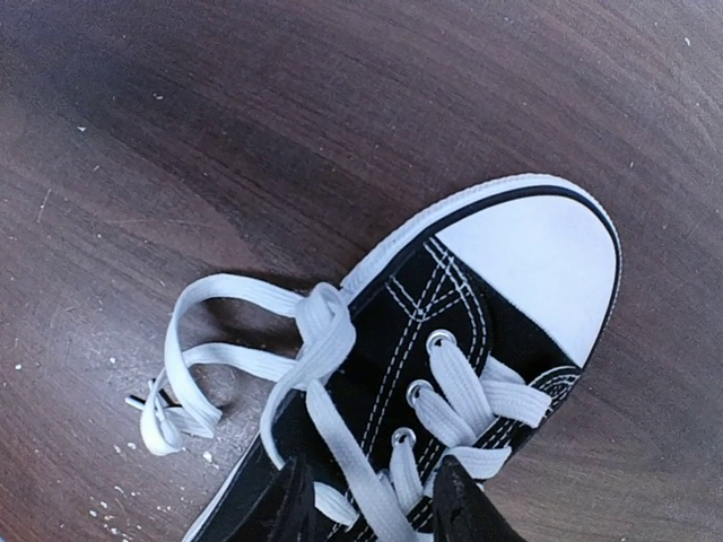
Between the shoe at (389, 328) and the surface at (332, 110), the nearer to the camera turns out to be the shoe at (389, 328).
In this image, the depth of the surface at (654, 73) is roughly 16.5 cm.
The range offset of the surface at (205, 304) beyond the surface at (528, 364) is 4.0 cm.
The range from the camera to the surface at (539, 92) is 16.0 cm.
Measured point to point, the shoe at (389, 328) and the surface at (528, 364) are 4.5 cm apart.
The surface at (603, 274) appears at a camera distance of 11.4 cm.
The camera sees the surface at (191, 228) at a depth of 15.0 cm.
